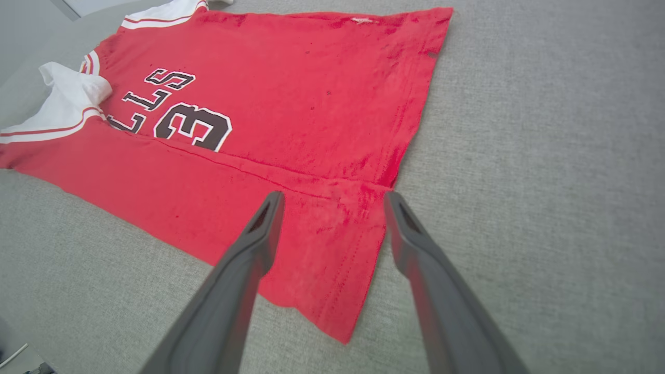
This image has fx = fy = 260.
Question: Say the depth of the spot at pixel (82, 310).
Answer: 19.3 centimetres

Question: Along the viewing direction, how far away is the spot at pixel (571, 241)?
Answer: 13.5 centimetres

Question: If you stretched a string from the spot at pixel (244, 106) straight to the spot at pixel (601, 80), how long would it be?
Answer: 27.5 centimetres

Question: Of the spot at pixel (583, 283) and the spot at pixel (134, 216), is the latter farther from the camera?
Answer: Yep

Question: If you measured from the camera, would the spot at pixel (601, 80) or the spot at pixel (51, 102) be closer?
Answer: The spot at pixel (601, 80)

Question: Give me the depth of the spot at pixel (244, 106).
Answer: 22.7 centimetres

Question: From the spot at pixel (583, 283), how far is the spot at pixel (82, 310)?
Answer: 34.0 centimetres

